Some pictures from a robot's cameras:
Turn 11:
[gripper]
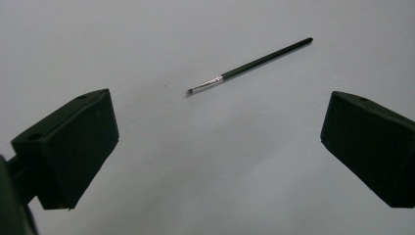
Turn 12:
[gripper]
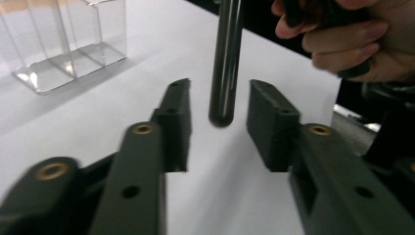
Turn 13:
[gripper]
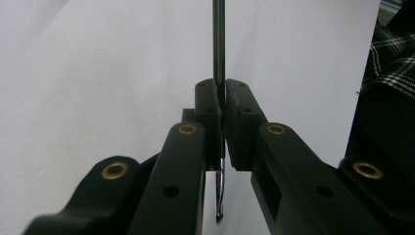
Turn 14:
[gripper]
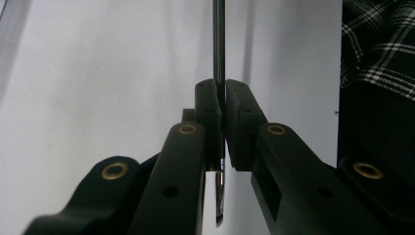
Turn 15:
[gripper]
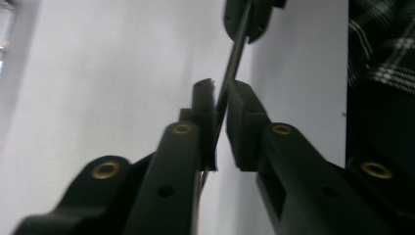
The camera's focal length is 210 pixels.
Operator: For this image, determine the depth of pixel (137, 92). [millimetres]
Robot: Approx. 180 mm.
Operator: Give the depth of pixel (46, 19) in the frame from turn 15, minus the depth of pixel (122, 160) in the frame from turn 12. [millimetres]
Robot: 139 mm.
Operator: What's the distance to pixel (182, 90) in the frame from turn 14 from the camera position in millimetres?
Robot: Approx. 176 mm.
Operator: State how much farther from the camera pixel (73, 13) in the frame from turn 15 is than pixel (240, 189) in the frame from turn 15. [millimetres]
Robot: Approx. 42 mm.
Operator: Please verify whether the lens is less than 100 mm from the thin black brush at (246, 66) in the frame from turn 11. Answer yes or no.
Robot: No.
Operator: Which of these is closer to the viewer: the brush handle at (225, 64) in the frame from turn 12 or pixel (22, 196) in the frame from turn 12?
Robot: Pixel (22, 196) in the frame from turn 12.
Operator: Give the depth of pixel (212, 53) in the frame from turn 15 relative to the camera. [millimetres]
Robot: Approx. 180 mm.
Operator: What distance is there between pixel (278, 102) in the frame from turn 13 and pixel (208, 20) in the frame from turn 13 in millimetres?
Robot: Approx. 100 mm.
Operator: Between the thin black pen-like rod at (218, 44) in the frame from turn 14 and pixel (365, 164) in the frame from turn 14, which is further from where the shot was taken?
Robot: The thin black pen-like rod at (218, 44) in the frame from turn 14.
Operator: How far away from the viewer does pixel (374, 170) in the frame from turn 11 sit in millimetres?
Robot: Approx. 68 mm.
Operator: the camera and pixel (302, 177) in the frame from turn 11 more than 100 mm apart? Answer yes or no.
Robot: Yes.
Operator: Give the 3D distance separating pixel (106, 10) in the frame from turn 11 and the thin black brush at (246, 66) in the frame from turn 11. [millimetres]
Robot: Approx. 160 mm.
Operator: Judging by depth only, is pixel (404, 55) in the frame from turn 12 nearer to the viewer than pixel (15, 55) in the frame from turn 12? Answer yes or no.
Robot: Yes.
